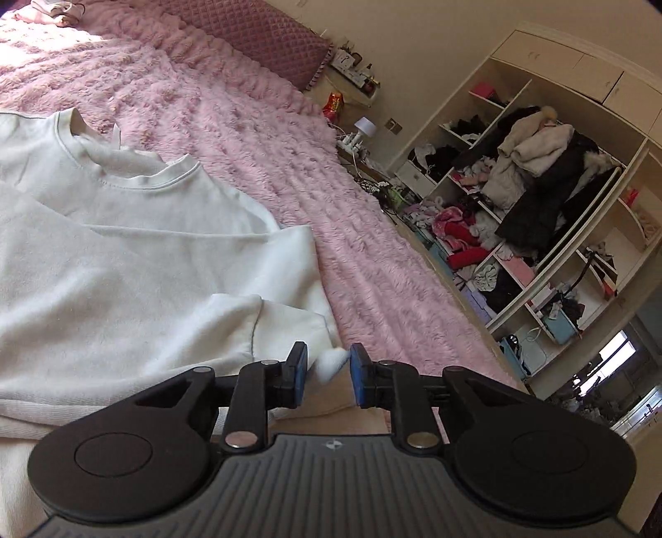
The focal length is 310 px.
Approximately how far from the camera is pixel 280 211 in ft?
1.362

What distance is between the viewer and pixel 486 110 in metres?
2.341

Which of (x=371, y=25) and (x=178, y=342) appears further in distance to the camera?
(x=371, y=25)

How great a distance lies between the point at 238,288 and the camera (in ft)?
0.822

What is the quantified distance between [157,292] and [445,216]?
2.385m

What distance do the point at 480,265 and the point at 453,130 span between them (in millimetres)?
1415

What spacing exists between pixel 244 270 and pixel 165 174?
139 millimetres

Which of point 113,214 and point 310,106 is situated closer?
point 113,214

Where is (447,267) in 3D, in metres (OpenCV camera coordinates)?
(0.812, -0.069, 2.074)

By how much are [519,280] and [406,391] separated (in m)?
2.056

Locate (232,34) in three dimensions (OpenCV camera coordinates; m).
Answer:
(-0.562, -1.358, 1.271)

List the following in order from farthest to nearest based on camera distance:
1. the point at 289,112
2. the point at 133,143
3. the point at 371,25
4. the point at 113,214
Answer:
the point at 371,25 → the point at 289,112 → the point at 133,143 → the point at 113,214

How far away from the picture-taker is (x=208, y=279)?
0.763 ft

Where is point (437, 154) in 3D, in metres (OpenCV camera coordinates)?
(0.963, -1.130, 2.576)

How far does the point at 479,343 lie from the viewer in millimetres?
512

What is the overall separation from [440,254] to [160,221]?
84.30 inches

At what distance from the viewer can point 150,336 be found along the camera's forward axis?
0.526ft

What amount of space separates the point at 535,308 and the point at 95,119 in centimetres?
218.5

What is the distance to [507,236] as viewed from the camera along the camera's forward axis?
5.853 ft

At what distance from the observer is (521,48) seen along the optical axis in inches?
71.65

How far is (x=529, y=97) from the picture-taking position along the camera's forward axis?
6.325 feet

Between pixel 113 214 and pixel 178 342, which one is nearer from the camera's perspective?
pixel 178 342

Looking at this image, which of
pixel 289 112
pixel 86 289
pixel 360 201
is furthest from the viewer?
pixel 289 112
